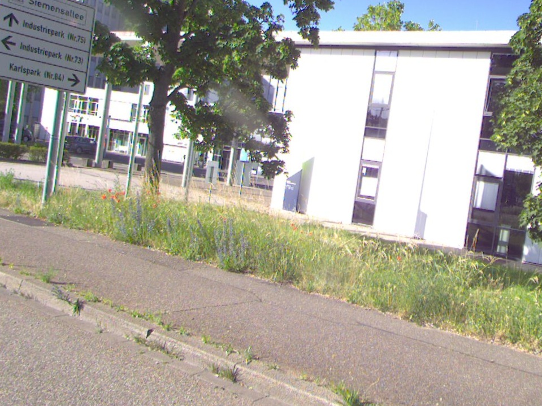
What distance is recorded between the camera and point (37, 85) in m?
11.9

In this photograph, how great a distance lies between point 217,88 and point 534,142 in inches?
380

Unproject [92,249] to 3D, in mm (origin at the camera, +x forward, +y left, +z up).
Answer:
(8744, 2529, -641)

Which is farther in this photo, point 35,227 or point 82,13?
point 82,13

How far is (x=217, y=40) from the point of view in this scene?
1364cm

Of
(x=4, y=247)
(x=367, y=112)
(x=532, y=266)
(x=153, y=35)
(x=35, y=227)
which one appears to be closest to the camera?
(x=4, y=247)

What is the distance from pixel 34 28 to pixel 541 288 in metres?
13.3

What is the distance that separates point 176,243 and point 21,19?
5740 mm

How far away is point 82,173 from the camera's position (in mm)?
33813

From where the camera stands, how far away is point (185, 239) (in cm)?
916

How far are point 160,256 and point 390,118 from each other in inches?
660

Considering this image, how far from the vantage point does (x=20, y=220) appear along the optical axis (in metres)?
11.5

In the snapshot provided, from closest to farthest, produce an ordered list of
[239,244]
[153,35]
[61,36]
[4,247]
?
[4,247] < [239,244] < [61,36] < [153,35]

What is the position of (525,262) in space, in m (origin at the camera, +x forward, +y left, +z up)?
(19.60, -9.44, -2.16)

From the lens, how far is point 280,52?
12533mm

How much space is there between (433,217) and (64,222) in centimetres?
1522

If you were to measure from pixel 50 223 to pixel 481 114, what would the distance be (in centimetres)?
1607

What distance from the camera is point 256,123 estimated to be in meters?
15.8

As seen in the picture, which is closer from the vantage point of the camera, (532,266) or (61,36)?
(61,36)

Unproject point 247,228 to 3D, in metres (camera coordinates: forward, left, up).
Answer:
(8.91, 0.33, -0.38)

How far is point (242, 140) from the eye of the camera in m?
14.7

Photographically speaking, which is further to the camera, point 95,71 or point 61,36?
point 95,71

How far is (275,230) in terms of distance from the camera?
28.7 ft
